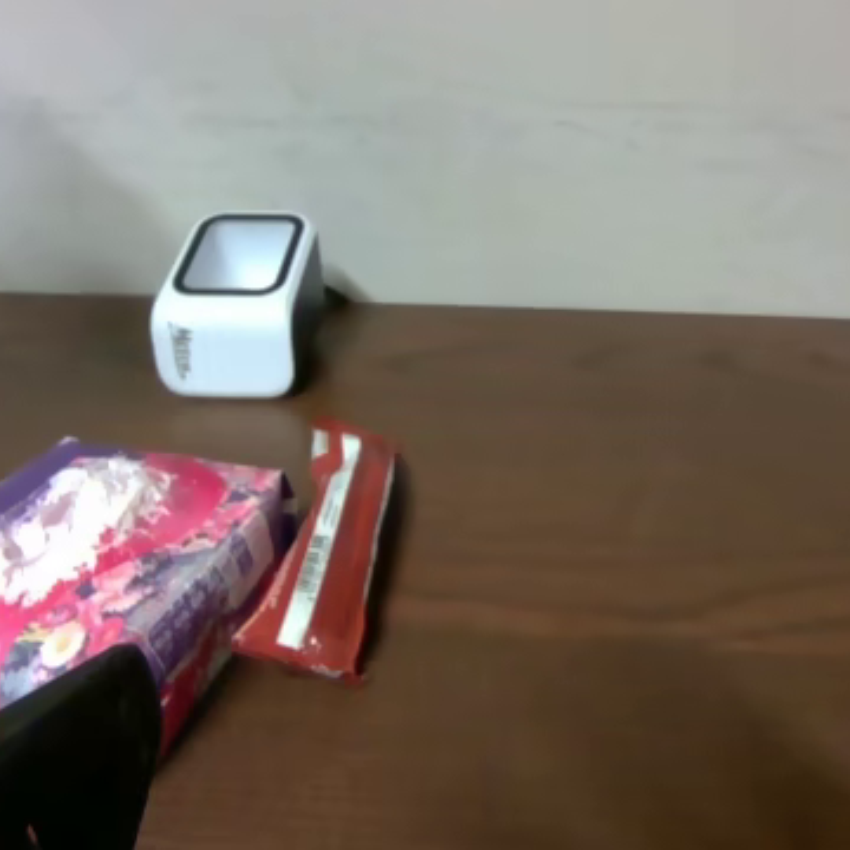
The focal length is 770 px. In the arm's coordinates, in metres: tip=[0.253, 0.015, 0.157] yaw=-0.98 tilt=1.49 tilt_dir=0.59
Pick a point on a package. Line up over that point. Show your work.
Package: pixel (116, 546)
Where the gripper would land: below the picture
Offset right in the picture ≈ -0.153 m
Offset up in the picture ≈ 0.156 m
Picture right, in the arm's axes = (cos(yaw), sin(yaw)) = (cos(-0.98), sin(-0.98)) = (0.557, -0.830)
Picture up, in the arm's axes = (-sin(yaw), cos(yaw)) = (0.830, 0.557)
Move = offset right · picture right + offset up · picture up = -0.153 · (0.557, -0.830) + 0.156 · (0.830, 0.557) = (0.044, 0.214) m
New position = tip + move = (0.253, 0.015) + (0.044, 0.214) = (0.297, 0.229) m
Length of the move = √(0.044² + 0.214²) = 0.218 m
Already lined up (within 0.02 m)? 0.218 ≥ 0.02, so no
